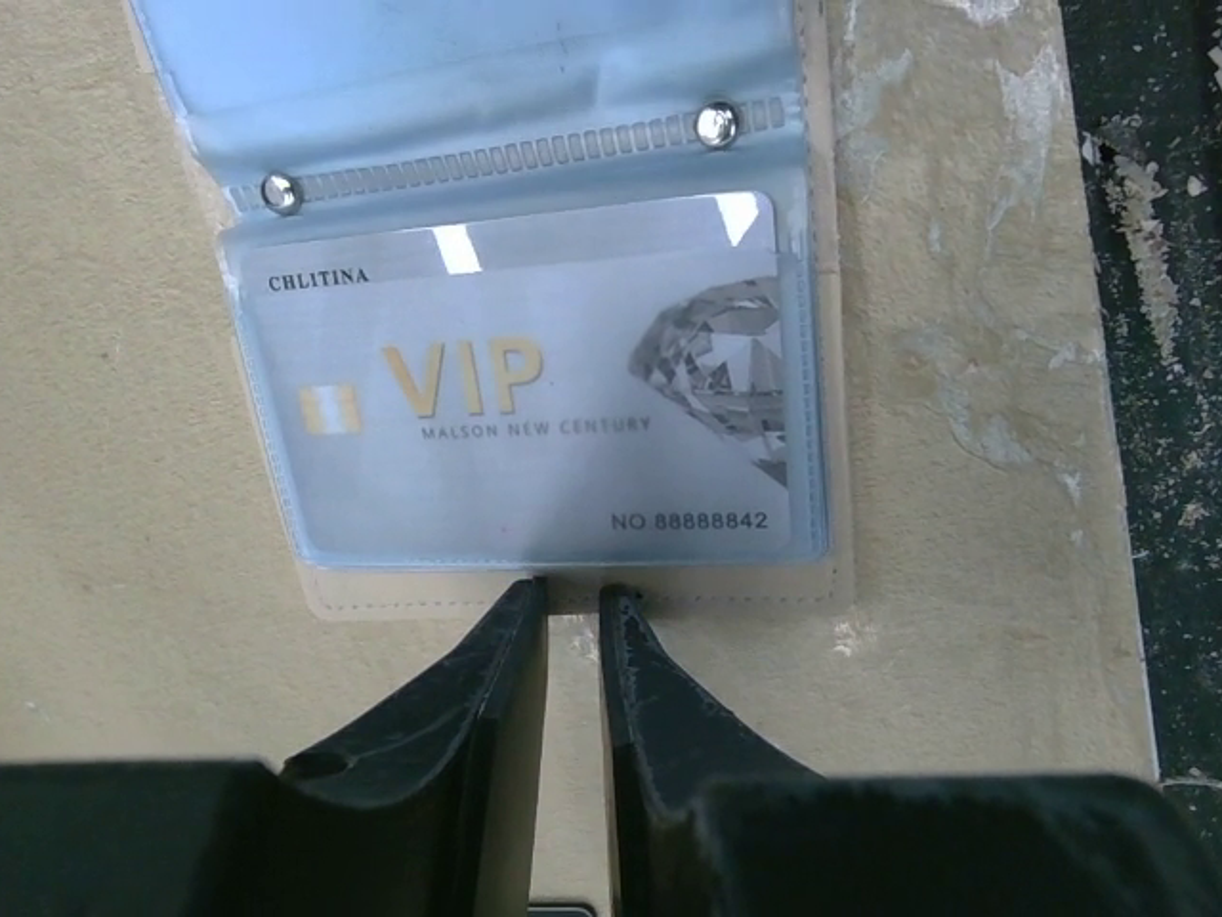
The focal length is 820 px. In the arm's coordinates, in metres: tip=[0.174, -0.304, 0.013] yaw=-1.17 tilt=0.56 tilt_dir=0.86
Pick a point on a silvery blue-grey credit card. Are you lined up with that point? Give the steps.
Silvery blue-grey credit card: pixel (531, 377)
Where the gripper would land: (579, 586)
Error right in the picture ~ -0.004 m
Error up in the picture ~ 0.042 m
Picture right, in the arm's axes = (cos(yaw), sin(yaw)) = (cos(-1.17), sin(-1.17)) = (0.390, -0.921)
Picture up, in the arm's axes = (-sin(yaw), cos(yaw)) = (0.921, 0.390)
Move = error right * picture right + error up * picture up = -0.004 * (0.390, -0.921) + 0.042 * (0.921, 0.390) = (0.037, 0.020) m
New position = tip + move = (0.174, -0.304) + (0.037, 0.020) = (0.211, -0.284) m
Distance to move = sqrt(0.037**2 + 0.020**2) = 0.042 m
Lined up (within 0.02 m)? 0.042 >= 0.02, so no
